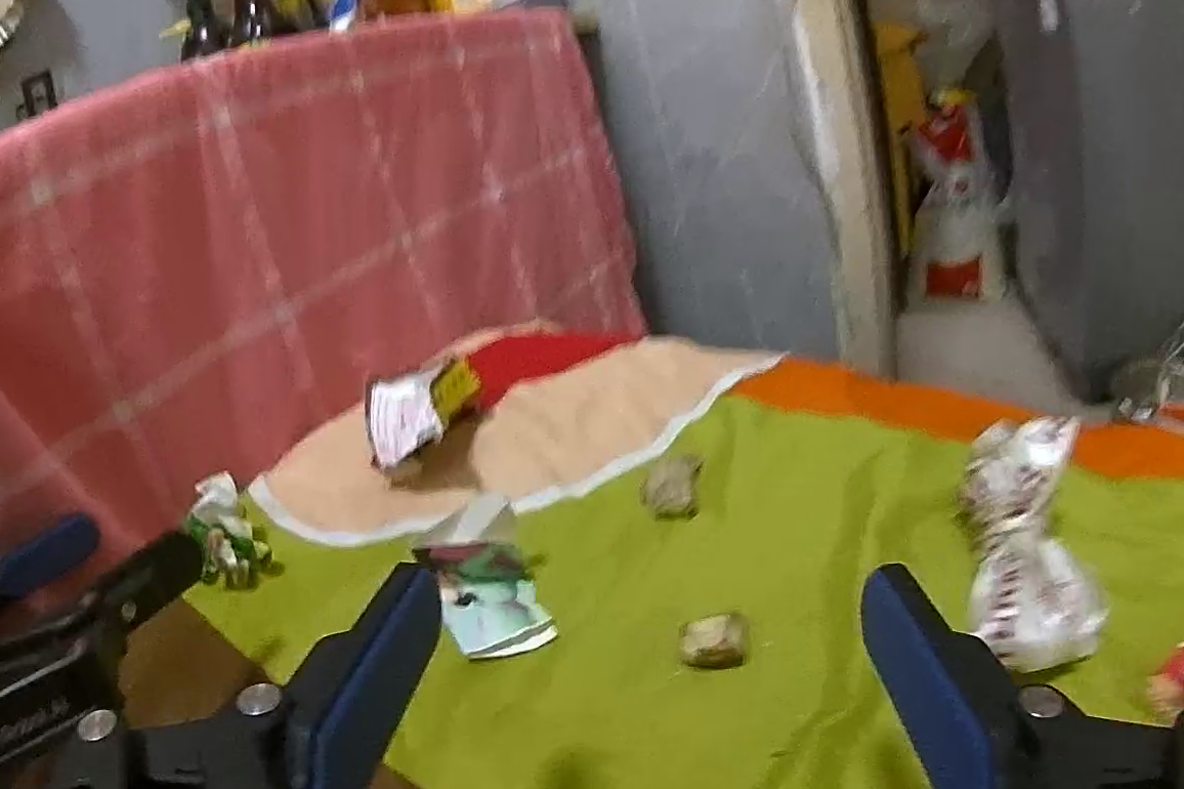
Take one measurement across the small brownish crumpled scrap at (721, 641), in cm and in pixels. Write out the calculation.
Physical size ≈ 2.1 cm
Opposite edges: (679, 641), (747, 641)
Apparent size = 747 − 679 = 68 px
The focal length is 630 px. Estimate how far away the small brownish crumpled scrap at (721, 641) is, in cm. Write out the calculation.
Distance from the camera = focal length × physical size / apparent size = 630 × 2.1 / 68 = 19.5 cm
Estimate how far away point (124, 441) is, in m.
0.21
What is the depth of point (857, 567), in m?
0.20
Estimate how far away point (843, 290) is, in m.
0.64
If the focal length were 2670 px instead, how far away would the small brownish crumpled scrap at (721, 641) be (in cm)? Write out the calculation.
Distance from the camera = focal length × physical size / apparent size = 2670 × 2.1 / 68 = 82.5 cm
